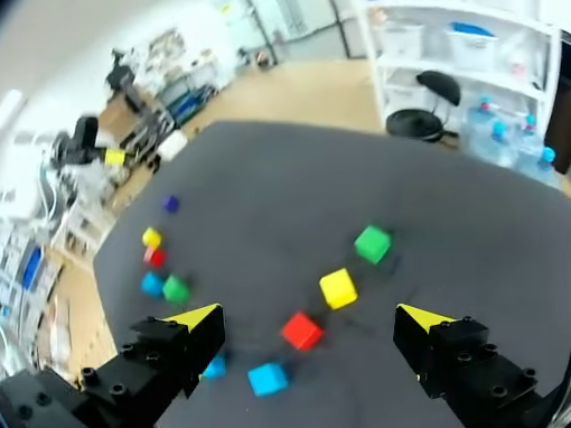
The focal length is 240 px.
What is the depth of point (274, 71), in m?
3.286
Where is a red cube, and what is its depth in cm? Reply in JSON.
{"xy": [299, 331], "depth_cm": 23.9}
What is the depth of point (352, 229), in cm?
33.2
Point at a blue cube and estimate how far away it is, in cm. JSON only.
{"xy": [269, 379], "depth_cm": 21.1}
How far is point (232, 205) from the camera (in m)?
0.434
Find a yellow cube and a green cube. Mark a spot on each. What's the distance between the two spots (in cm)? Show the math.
Yellow cube: pixel (338, 288), depth ≈ 25.6 cm
Green cube: pixel (373, 243), depth ≈ 27.7 cm
Gap in the image plane ≈ 6.5 cm
Depth gap = 27.7 − 25.6 = 2.1 cm
Straight-line distance = √(gap in the image plane² + depth gap²) = √(6.5² + 2.1²) = 6.8 cm
